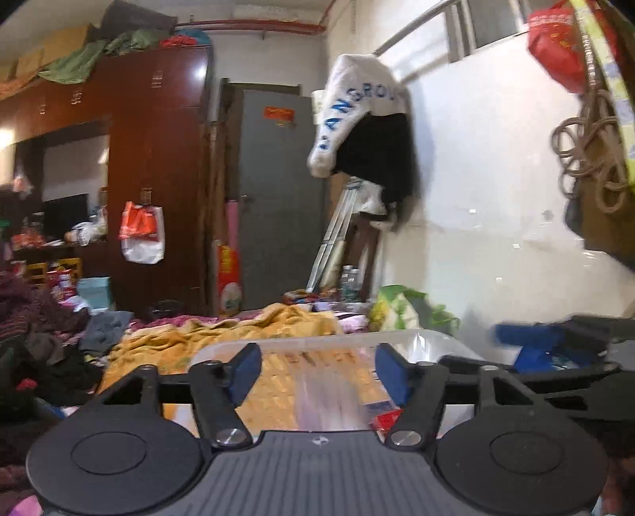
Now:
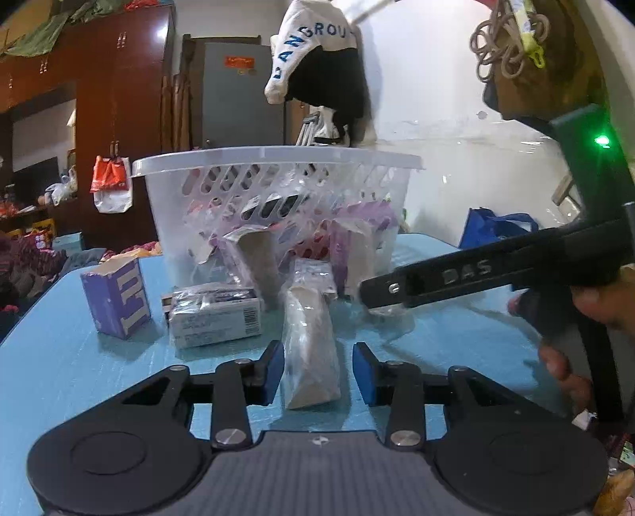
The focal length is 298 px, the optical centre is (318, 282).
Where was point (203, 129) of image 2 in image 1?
[239, 183]
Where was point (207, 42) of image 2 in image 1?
[246, 89]
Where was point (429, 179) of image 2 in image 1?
[483, 278]
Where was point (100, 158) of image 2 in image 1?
[132, 203]
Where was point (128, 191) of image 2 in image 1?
[159, 242]
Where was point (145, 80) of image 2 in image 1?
[181, 126]
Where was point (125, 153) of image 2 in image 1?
[157, 203]
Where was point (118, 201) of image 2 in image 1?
[148, 251]
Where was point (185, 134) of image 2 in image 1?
[220, 186]
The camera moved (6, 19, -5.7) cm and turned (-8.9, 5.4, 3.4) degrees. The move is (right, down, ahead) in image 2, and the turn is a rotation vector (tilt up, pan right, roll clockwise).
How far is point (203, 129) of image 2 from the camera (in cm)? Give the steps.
Match in image 1: (239, 183)
Lens distortion: too large to triangulate
Estimated depth: about 223.2 cm
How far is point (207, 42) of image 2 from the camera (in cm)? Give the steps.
Match in image 1: (246, 89)
Lens distortion: too large to triangulate
Estimated depth: about 196.4 cm
